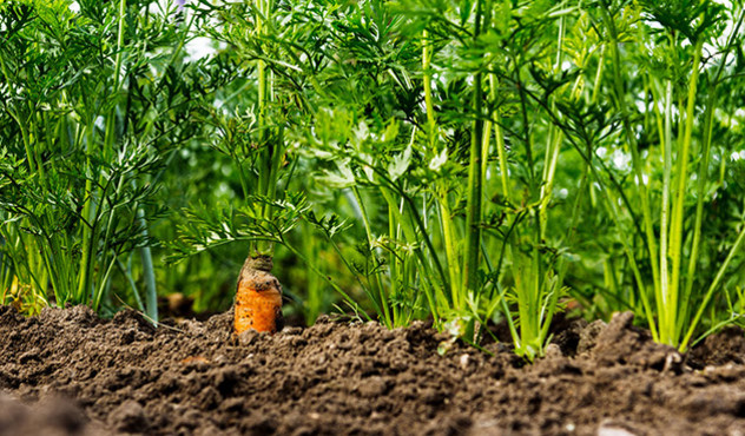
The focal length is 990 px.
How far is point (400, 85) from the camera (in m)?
0.644
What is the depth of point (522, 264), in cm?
59.8
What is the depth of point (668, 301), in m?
0.589
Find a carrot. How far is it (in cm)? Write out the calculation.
Pixel: (257, 297)
Edge pixels: (257, 330), (258, 256)
Size in pixels = sqrt((258 - 257)**2 + (330 - 256)**2) = 74 px
Actual size ~ 5.2 cm
Depth = focal length * actual size / size in pixels = 990 * 5.2 / 74 = 69.6 cm
